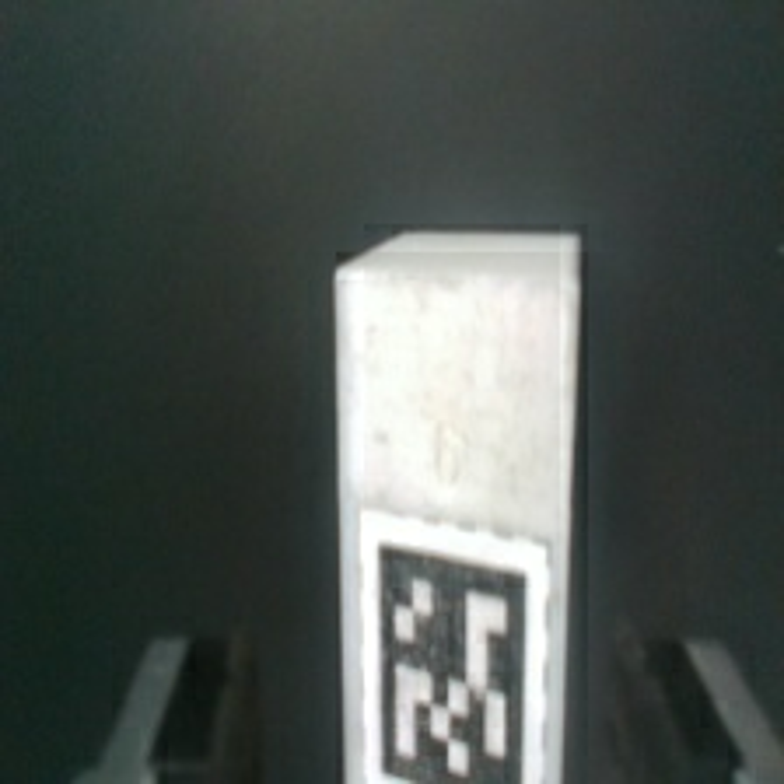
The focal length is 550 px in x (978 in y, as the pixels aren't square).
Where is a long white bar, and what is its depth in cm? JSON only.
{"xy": [460, 351], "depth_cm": 6.8}
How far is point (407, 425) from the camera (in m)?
0.071
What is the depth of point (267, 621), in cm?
12.0
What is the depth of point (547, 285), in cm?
6.4
